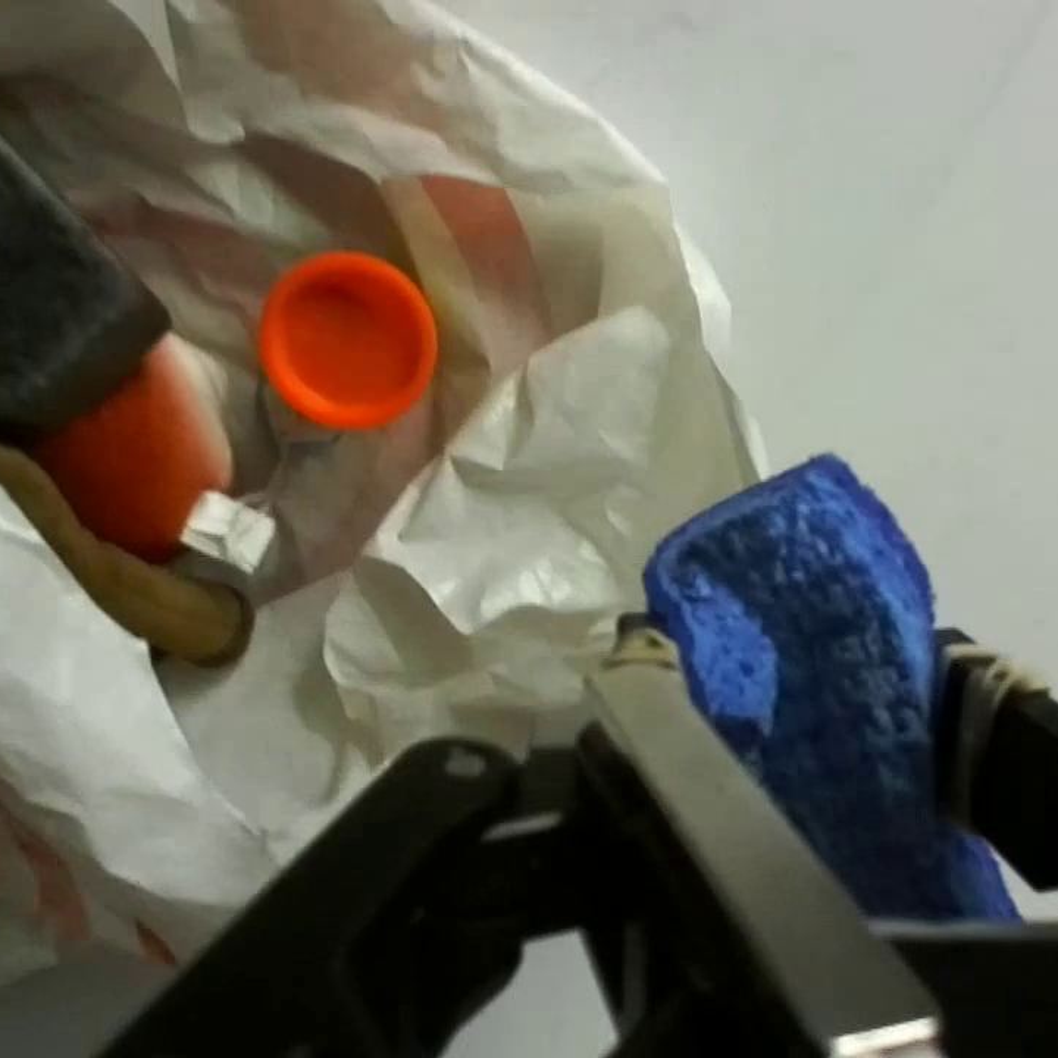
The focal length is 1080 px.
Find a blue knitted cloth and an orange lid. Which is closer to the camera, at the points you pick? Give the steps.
Blue knitted cloth: pixel (783, 582), depth: about 15.4 cm
Orange lid: pixel (346, 325), depth: about 31.8 cm
Comparison: 15.4 < 31.8
Answer: blue knitted cloth
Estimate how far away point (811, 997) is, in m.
0.08
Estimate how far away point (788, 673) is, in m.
0.15
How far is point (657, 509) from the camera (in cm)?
34.8
